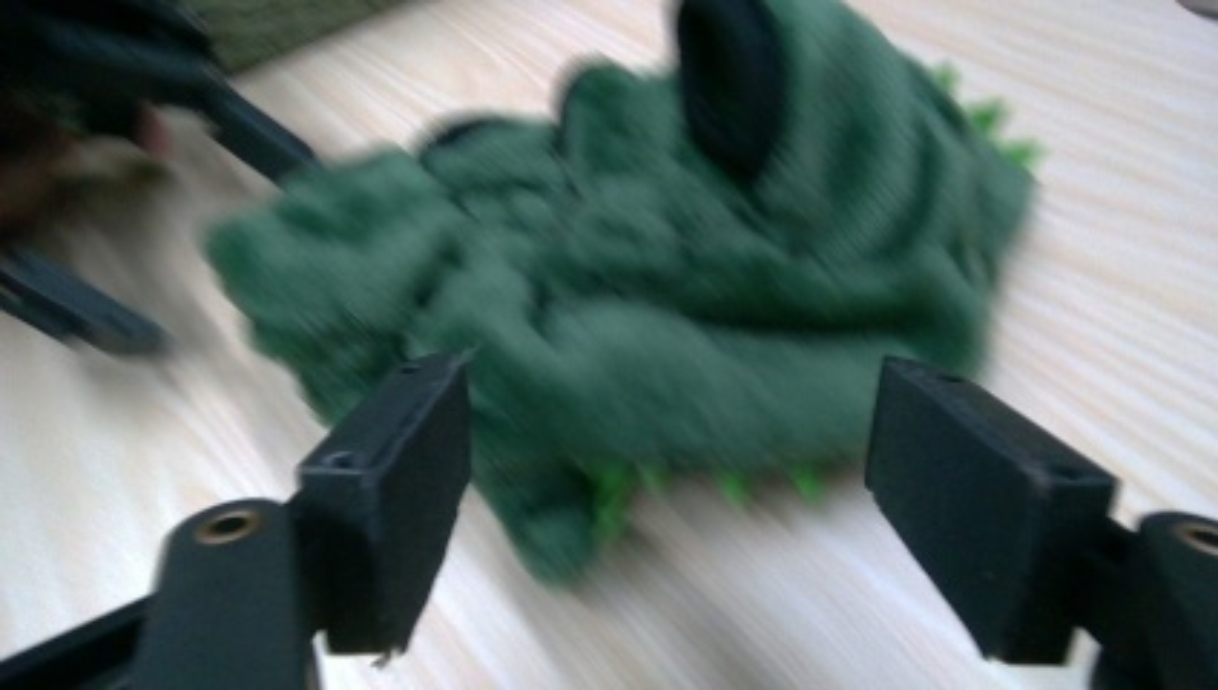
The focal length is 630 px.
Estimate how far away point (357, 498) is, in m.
0.06
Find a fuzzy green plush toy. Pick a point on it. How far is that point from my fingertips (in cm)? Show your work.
Where the fingertips would meet: at (657, 381), depth: about 11.2 cm
Fuzzy green plush toy: at (679, 251), depth: about 16.1 cm
Forward = object depth - fingertip depth = 16.1 - 11.2 = 4.9 cm
Right of the fingertips: about 0.9 cm
Down from the fingertips: about -3.0 cm
Straight-line distance = sqrt(forward^2 + right^2 + down^2) = sqrt(4.9^2 + 0.9^2 + (-3.0)^2) = 5.8 cm
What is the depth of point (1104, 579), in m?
0.07
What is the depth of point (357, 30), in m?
0.32
